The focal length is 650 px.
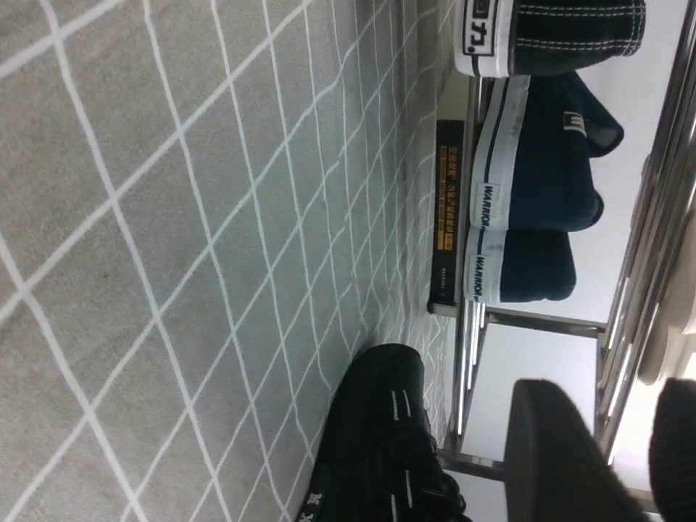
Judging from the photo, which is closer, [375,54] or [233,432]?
[233,432]

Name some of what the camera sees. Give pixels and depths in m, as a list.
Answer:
- shelf rods (673,182): 0.466 m

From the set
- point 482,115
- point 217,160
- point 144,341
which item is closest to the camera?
point 144,341

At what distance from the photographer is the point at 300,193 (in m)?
0.327

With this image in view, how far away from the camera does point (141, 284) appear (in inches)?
7.96

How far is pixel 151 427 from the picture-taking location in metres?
0.219

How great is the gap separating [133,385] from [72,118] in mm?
85

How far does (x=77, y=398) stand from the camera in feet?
0.588

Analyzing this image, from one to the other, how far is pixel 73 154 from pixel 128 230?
32 millimetres

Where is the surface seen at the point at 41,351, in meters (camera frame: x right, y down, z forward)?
(-0.076, 0.023, 0.163)

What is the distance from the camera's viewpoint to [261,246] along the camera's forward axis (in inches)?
11.42

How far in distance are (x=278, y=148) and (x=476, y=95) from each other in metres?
0.216

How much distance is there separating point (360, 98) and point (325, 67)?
75mm

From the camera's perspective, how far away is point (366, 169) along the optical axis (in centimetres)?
44.5

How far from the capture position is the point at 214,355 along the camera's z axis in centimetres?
25.9

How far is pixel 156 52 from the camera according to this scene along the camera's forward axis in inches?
7.68

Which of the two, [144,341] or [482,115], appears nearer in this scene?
[144,341]

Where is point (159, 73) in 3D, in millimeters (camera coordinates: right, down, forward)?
(-56, -56, 197)
